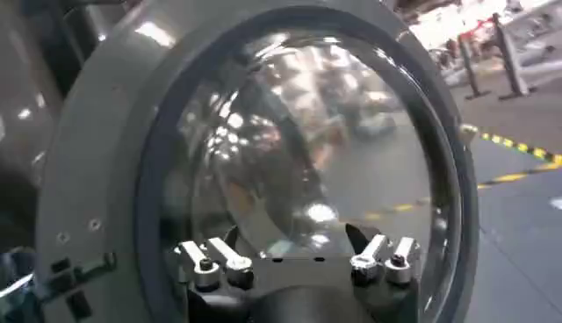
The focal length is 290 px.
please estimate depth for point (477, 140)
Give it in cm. About 249.6 cm from the camera.
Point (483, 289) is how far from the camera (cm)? The camera is 83.4 cm from point (483, 289).
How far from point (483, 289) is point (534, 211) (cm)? About 50.6 cm, straight-line.
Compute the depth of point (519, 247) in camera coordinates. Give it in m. 0.942 m from the camera.
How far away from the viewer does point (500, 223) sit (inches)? The depth is 43.9 in.
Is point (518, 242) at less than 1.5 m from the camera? yes
